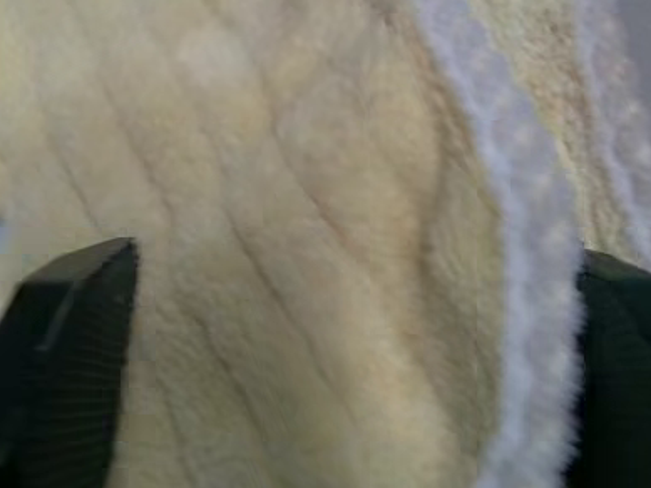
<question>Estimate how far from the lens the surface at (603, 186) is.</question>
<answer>Roughly 9.2 centimetres.</answer>
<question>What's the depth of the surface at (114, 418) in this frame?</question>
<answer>Roughly 8.8 centimetres.</answer>
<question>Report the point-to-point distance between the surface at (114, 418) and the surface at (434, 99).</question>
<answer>Roughly 6.2 centimetres.</answer>
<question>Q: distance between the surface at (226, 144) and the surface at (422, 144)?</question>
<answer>Roughly 3.2 centimetres.</answer>
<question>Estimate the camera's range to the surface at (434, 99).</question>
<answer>Roughly 9.4 centimetres.</answer>
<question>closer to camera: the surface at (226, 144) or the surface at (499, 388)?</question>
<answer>The surface at (499, 388).</answer>
